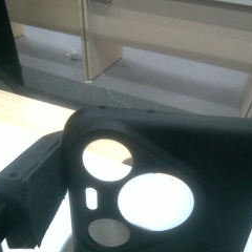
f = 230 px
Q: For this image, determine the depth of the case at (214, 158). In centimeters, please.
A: 7.6
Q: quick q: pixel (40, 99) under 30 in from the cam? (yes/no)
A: No.
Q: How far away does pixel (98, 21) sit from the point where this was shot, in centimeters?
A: 152.1
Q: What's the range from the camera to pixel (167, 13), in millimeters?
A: 1322
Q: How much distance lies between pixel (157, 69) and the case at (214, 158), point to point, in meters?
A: 2.037
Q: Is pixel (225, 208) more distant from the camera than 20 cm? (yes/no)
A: No.
